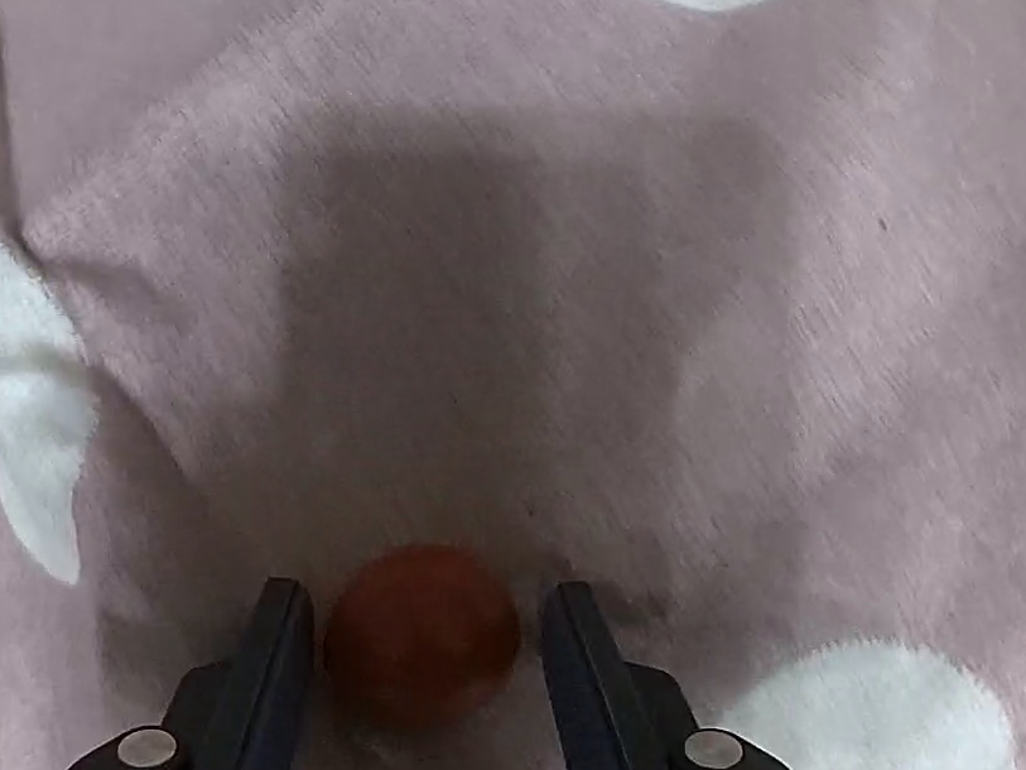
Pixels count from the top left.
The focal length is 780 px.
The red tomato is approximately 0.030 m in width.
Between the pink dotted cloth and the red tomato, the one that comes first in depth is the red tomato.
